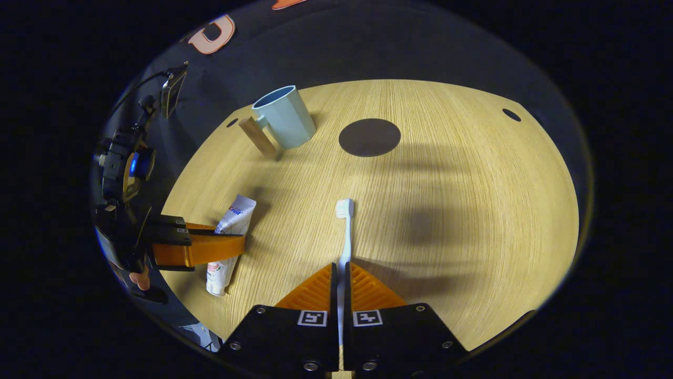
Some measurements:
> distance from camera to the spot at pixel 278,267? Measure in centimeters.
It's 17.0 cm away.
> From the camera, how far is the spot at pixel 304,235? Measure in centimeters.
Its depth is about 18.5 cm.
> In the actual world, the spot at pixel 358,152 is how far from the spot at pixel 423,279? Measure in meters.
~0.195 m
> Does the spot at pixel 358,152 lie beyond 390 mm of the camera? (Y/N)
N
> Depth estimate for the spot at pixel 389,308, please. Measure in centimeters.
It's 6.7 cm away.
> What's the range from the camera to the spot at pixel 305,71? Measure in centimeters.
Looks like 38.6 cm.
